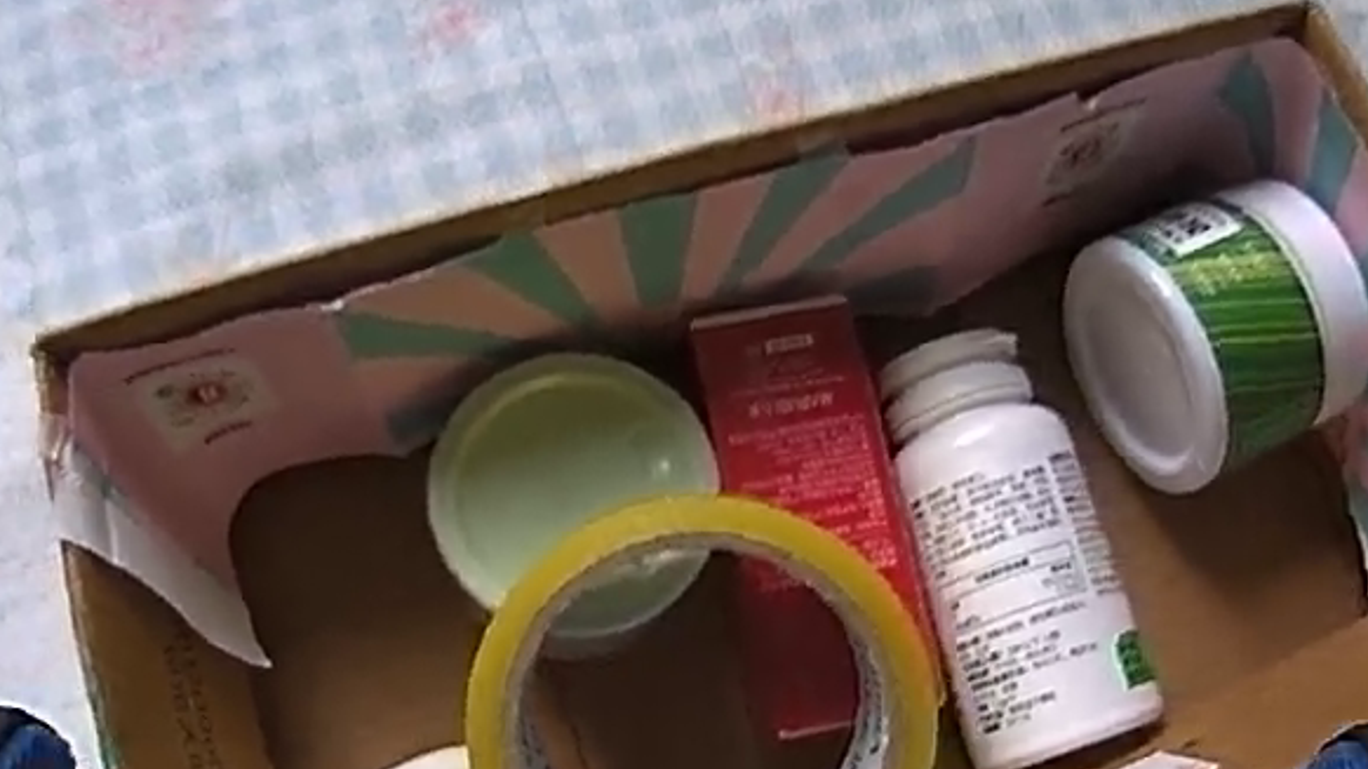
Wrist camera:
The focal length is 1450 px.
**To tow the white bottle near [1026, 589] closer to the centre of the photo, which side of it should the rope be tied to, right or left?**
left

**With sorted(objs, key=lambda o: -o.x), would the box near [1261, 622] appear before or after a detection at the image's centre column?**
before

